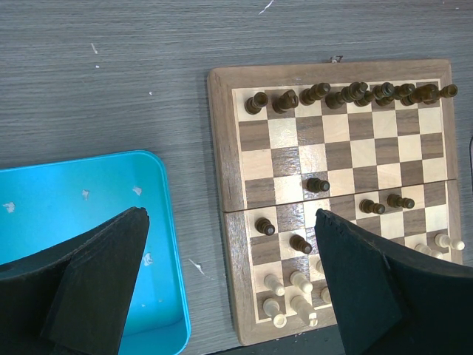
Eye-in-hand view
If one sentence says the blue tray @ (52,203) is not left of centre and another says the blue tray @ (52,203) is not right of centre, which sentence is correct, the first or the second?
the second
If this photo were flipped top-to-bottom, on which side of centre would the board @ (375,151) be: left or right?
right
